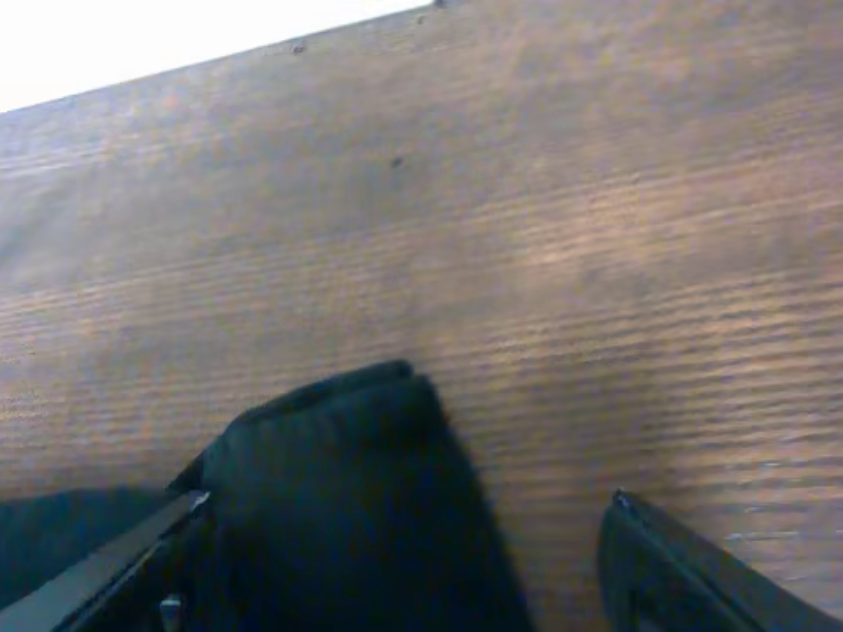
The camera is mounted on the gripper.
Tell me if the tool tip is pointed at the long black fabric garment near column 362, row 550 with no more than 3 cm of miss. yep
